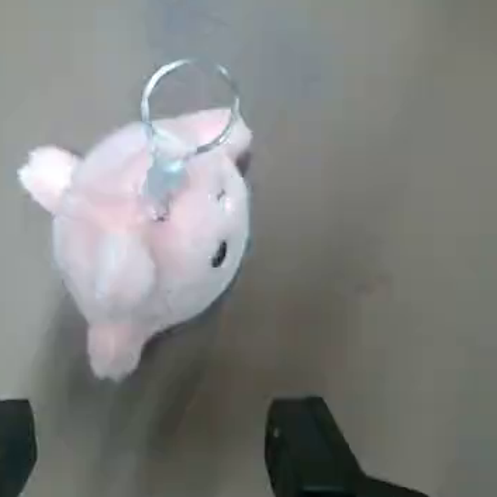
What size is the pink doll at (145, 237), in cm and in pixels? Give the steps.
Actual size: about 7.1 cm
Edges: (60, 270), (248, 199)
Size in the image = sqrt((248 - 60)^2 + (270 - 199)^2) = 201 px
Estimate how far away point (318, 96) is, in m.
0.253
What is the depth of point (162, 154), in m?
0.176
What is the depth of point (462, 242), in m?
0.255
